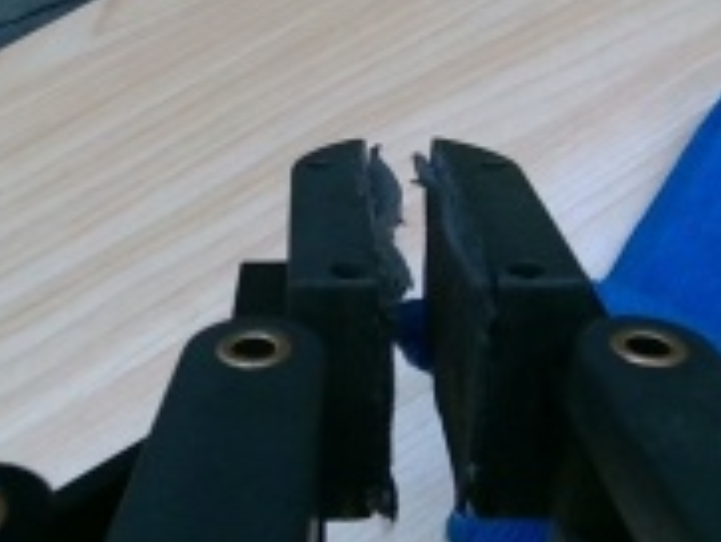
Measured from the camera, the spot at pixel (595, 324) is 83 mm away.
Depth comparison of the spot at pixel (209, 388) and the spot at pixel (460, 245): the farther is the spot at pixel (460, 245).
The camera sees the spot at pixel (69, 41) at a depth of 285 mm.
